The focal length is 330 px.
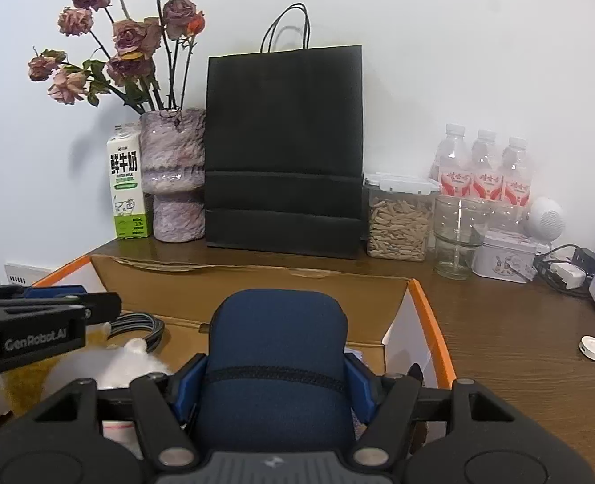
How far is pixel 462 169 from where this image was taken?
50.2 centimetres

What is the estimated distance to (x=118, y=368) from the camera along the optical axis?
0.15m

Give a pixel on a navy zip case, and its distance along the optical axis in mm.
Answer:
[277, 361], 117 mm

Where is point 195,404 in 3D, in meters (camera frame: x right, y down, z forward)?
(-0.036, 0.056, 0.102)

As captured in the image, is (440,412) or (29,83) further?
(29,83)

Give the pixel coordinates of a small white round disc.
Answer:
(593, 347)

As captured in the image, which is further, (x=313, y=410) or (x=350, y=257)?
(x=350, y=257)

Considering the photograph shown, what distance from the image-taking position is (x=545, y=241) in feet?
1.59

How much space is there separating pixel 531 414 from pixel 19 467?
1.006 feet

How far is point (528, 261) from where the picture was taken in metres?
0.43

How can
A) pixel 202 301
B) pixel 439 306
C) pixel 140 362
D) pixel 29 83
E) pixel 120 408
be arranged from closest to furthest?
pixel 120 408 < pixel 140 362 < pixel 202 301 < pixel 439 306 < pixel 29 83

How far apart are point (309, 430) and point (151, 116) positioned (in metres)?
0.55

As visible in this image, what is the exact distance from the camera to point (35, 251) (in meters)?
0.84

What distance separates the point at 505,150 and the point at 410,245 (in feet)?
0.89

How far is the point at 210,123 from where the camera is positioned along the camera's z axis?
506 millimetres

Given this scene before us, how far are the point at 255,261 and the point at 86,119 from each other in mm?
600

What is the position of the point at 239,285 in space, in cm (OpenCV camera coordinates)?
(-5.1, 3.9, 29.0)

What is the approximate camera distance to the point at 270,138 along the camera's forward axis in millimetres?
493

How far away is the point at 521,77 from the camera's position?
0.46 metres
